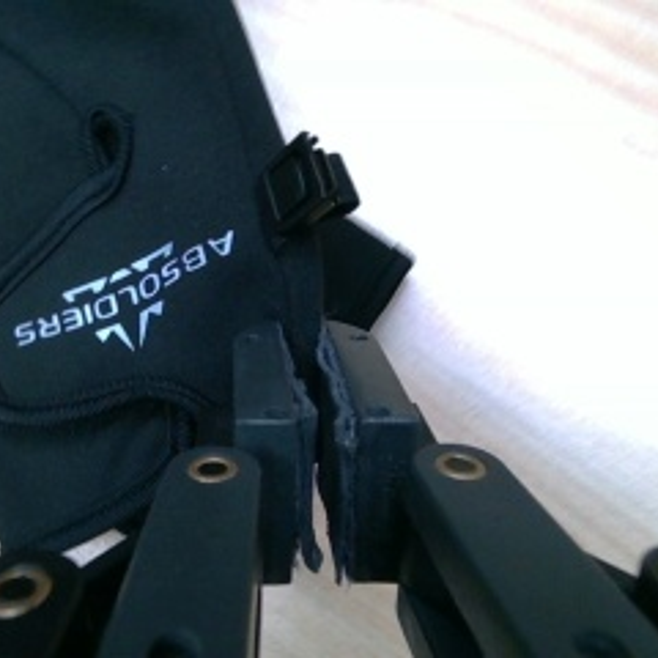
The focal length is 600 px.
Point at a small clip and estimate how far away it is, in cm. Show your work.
Position in the image: (305, 185)
Endpoints: (286, 145), (319, 221)
Span in pixels = sqrt((319 - 286)^2 + (221 - 145)^2) = 83 px
True span: about 1.4 cm
Distance from the camera = focal length * true span / span in pixels = 600 * 1.4 / 83 = 10.1 cm
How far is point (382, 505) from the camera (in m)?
0.08
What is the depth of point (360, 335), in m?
0.10
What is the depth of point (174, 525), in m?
0.06
